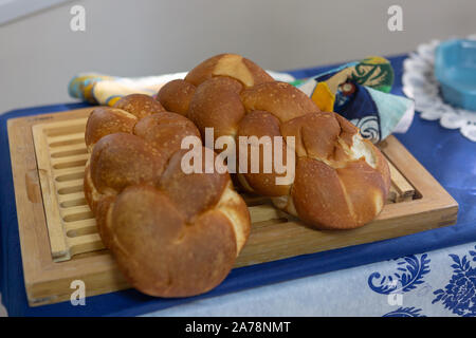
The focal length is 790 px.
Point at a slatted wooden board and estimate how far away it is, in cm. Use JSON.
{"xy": [85, 251], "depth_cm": 69.1}
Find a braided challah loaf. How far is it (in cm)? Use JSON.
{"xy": [287, 111], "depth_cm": 70.4}
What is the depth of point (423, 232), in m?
0.736
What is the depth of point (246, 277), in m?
0.690
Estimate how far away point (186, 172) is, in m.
0.644
